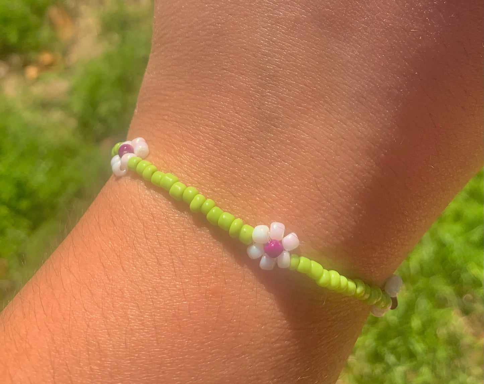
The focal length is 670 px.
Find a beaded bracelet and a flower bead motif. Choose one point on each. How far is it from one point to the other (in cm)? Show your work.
Beaded bracelet: at (253, 236), depth ~ 11.7 cm
Flower bead motif: at (272, 245), depth ~ 11.5 cm
Gap in the image plane ~ 0.3 cm
Depth gap = 11.7 - 11.5 = 0.2 cm
Straight-line distance = sqrt(gap in the image plane**2 + depth gap**2) = sqrt(0.3**2 + 0.2**2) = 0.4 cm
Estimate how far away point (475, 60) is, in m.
0.118
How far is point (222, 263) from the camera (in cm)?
11.9
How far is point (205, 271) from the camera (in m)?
0.118
